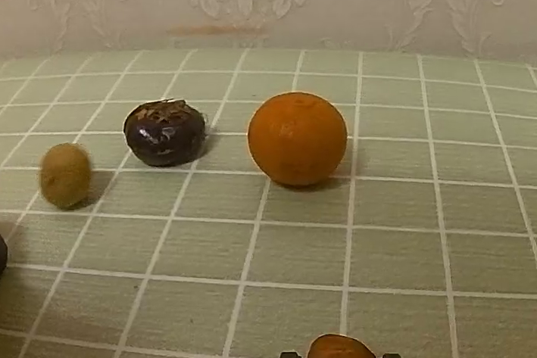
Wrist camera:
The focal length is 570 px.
What would you say the width of the small orange fruit at pixel 296,133 is? A rough figure will do.

4 centimetres

Please give distance of the small orange fruit at pixel 296,133 from the small brown fruit at pixel 65,175. A rough figure will do.

10 centimetres

